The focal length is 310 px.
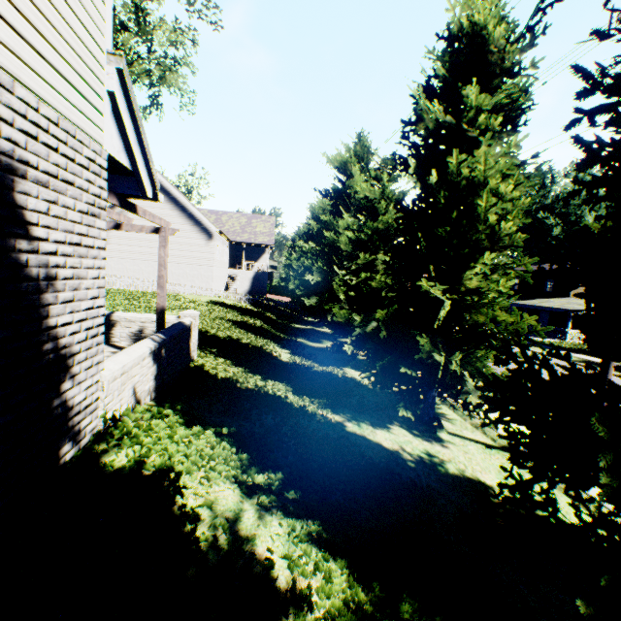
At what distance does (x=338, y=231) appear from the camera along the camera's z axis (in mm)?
17906

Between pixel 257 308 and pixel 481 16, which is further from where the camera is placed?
pixel 257 308

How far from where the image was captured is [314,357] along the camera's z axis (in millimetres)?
14508

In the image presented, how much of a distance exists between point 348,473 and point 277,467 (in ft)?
4.02

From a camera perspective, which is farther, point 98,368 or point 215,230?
point 215,230

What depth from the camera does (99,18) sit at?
336 centimetres

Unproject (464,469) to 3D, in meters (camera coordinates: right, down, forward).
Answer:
(3.18, 3.28, 6.41)

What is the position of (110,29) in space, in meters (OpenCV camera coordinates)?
(-2.29, -3.21, 3.55)

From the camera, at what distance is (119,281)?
27.8 m

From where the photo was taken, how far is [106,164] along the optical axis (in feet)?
12.2

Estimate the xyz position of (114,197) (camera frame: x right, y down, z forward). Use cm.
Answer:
(-285, -165, 452)

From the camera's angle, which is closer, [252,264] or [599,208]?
[252,264]

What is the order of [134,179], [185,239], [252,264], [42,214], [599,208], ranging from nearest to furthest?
[42,214]
[134,179]
[185,239]
[252,264]
[599,208]

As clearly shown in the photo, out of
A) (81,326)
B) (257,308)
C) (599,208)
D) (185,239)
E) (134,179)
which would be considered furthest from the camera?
(599,208)

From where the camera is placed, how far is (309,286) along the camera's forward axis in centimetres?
1903

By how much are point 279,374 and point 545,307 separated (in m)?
30.8

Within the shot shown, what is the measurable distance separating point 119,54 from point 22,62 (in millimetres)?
1508

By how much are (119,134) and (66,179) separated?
1375 millimetres

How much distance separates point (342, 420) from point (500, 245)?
5.55 m

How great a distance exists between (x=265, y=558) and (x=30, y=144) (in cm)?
410

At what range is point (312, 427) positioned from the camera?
6.59 meters

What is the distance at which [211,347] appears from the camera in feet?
38.6

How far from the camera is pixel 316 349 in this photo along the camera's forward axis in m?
16.4
